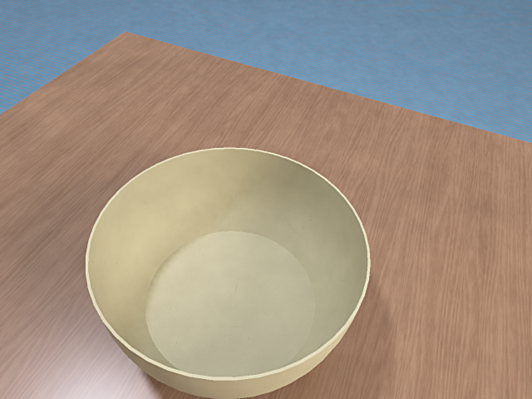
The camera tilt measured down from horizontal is 47 degrees.
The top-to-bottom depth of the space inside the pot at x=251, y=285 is 84 mm.
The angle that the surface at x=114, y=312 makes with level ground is 73 degrees.
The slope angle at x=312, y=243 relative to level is 62 degrees.
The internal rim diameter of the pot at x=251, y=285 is 192 mm.
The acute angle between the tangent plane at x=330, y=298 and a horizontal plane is 61 degrees.
